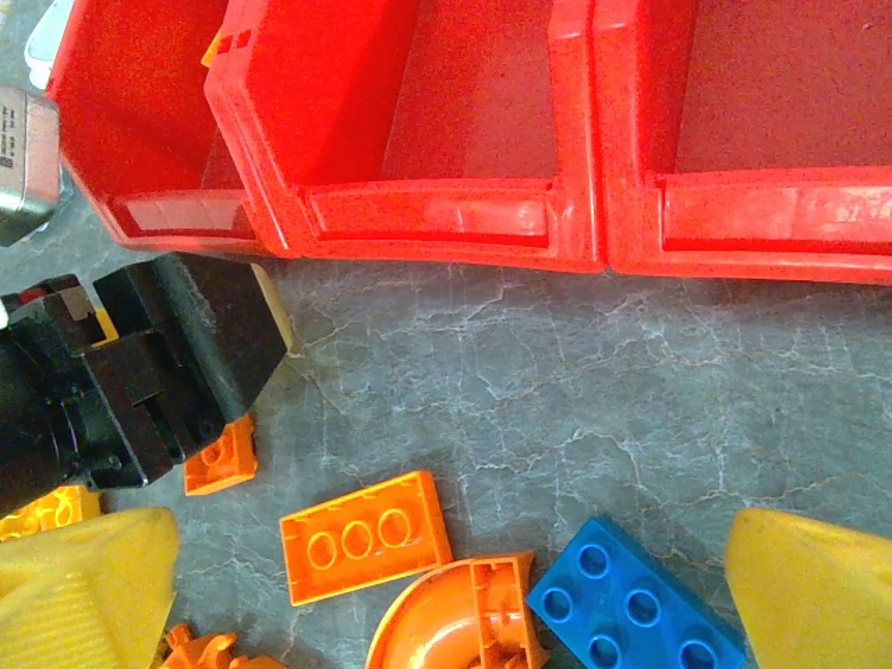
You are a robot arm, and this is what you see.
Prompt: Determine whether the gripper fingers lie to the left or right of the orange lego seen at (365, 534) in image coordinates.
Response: right

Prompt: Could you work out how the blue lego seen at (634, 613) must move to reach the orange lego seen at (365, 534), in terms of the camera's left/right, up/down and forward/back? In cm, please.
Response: left by 8, then up by 0, then forward by 5

